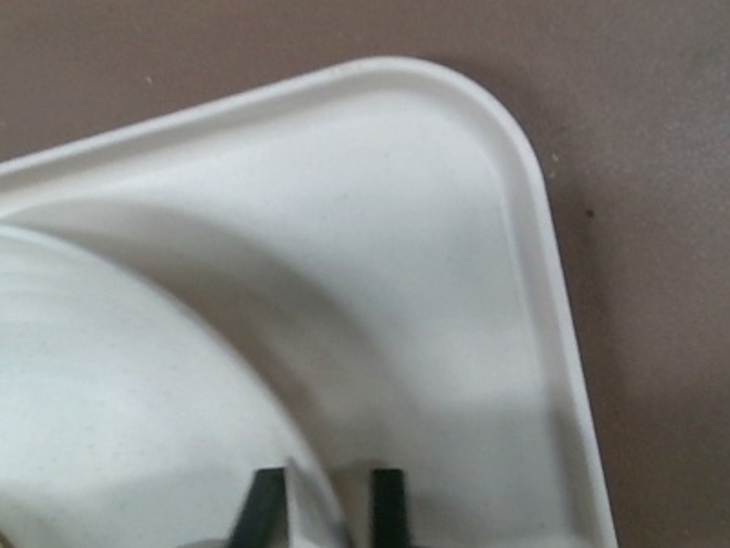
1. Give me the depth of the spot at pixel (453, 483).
15.8 cm
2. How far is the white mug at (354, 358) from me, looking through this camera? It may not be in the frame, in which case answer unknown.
unknown
